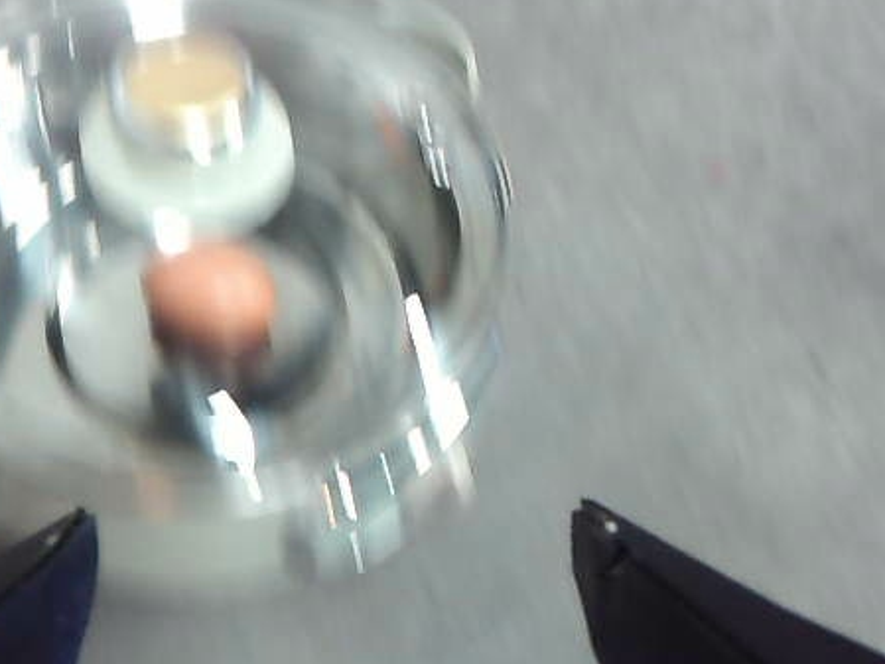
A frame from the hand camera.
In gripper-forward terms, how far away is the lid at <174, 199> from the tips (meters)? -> 0.173 meters.
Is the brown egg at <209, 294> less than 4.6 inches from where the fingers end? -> No.
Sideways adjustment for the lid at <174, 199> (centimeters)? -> 5.2 centimeters to the left.
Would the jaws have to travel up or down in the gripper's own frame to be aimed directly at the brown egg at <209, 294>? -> Down.
